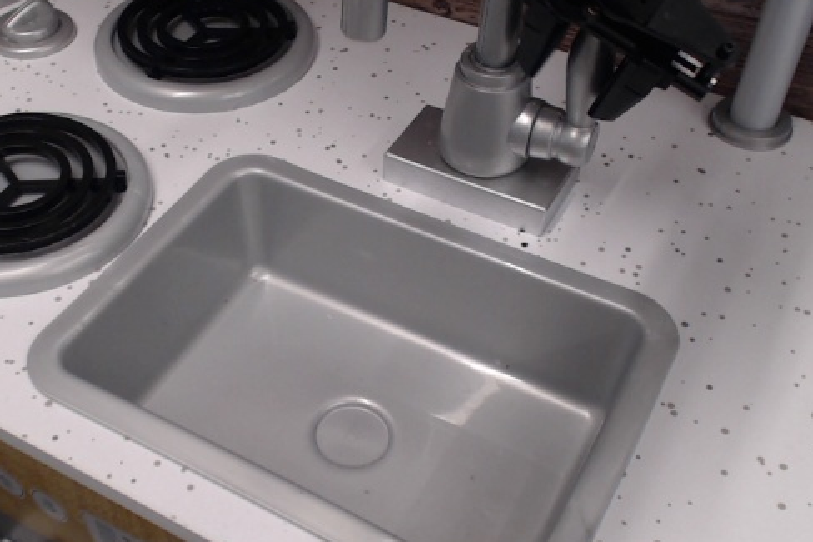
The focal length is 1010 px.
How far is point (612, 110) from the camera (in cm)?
45.4
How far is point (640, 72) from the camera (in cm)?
42.3
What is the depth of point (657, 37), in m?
0.427
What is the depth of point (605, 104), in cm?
45.3
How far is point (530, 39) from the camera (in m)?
0.446
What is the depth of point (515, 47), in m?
0.457
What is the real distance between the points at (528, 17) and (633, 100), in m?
0.058
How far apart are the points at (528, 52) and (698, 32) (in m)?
0.076
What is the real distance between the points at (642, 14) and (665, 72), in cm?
2.9
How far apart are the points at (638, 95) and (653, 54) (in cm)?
2.2
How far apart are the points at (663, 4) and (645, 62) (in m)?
0.024
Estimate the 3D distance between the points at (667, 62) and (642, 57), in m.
0.010
